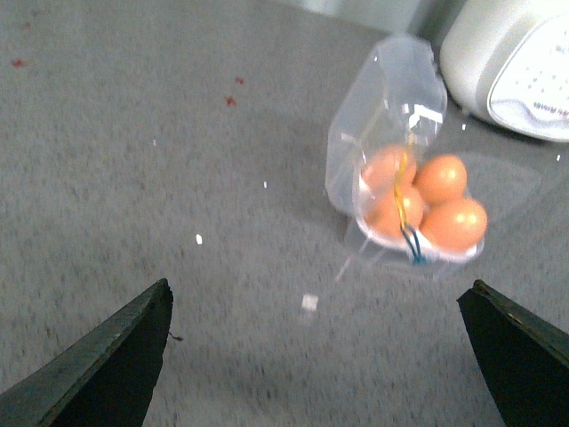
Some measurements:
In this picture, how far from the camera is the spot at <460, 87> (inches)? Close to 17.8 inches.
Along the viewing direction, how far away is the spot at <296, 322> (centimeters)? 23.0 centimeters, roughly.
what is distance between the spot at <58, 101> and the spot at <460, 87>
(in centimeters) Just about 45.7 centimeters.
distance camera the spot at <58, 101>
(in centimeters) Around 31.8 centimeters.
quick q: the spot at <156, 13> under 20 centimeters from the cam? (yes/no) no
